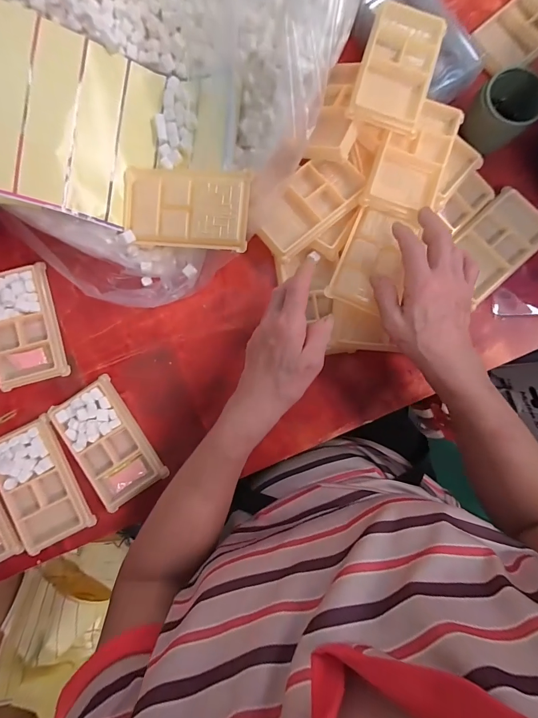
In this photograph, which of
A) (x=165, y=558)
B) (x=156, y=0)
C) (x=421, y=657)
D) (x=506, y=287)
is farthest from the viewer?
(x=506, y=287)

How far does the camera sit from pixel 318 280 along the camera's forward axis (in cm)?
42.2

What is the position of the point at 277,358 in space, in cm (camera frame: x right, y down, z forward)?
(0.7, -0.1, 29.5)

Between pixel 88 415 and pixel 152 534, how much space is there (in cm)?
15.6

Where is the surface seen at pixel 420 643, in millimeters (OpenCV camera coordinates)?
(83, 157, 189)

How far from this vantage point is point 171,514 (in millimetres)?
318

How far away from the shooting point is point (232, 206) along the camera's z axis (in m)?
0.35

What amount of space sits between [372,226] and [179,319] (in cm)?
24.4

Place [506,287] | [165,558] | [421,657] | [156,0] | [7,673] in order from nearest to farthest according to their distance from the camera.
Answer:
[421,657] → [165,558] → [156,0] → [506,287] → [7,673]

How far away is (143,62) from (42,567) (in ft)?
3.67

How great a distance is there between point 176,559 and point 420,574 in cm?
19.9

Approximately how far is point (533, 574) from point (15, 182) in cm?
52.5

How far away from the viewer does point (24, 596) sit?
2.949 ft

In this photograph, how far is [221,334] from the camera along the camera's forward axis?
414mm

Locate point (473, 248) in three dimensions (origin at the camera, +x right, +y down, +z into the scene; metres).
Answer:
(0.241, -0.131, 0.406)

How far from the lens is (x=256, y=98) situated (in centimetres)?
36.0

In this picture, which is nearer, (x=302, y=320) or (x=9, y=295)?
(x=302, y=320)

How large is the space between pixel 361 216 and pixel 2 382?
0.46 m

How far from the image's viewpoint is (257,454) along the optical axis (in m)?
0.40

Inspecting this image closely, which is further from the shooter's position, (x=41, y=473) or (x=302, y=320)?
(x=41, y=473)

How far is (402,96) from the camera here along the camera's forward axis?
1.238 feet

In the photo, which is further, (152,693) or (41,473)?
(41,473)

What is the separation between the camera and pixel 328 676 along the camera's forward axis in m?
0.18
